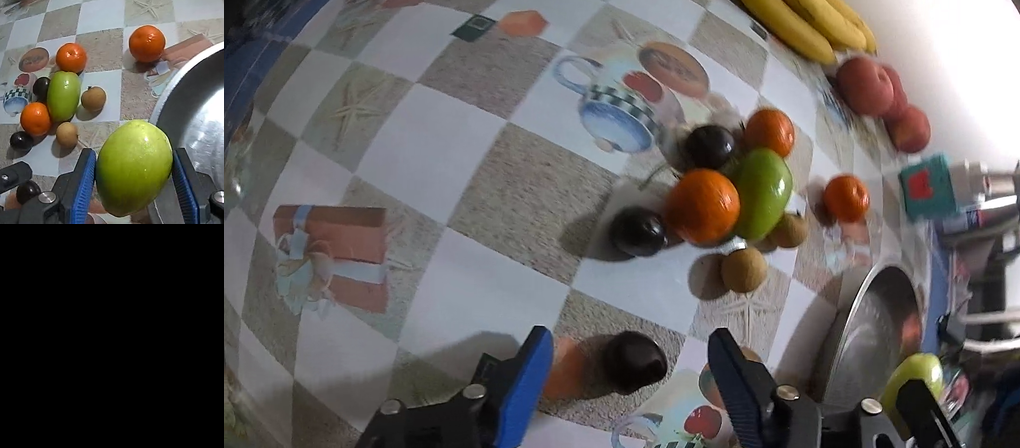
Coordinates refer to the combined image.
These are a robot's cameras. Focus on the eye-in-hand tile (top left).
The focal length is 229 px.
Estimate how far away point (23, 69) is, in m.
0.302
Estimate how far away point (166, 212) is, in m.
0.168
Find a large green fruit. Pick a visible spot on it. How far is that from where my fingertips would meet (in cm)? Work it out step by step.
Where the fingertips would meet: pixel (133, 159), depth ≈ 12.9 cm
Large green fruit: pixel (134, 167), depth ≈ 10.4 cm
Forward = object depth − fingertip depth = 10.4 − 12.9 = -2.5 cm
Right of the fingertips ≈ 0.0 cm
Down from the fingertips ≈ -0.3 cm
Straight-line distance = √(forward² + right² + down²) = √((-2.5)² + 0.0² + (-0.3)²) = 2.5 cm
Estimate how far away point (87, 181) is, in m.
0.100
